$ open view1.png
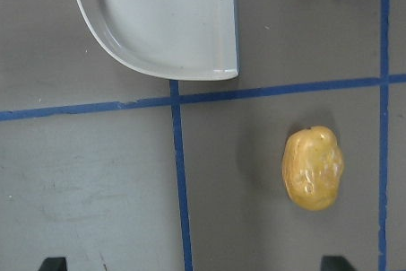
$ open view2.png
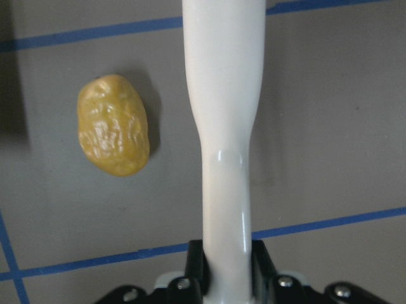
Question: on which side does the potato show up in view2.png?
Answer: left

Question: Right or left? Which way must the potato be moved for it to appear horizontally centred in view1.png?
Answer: left

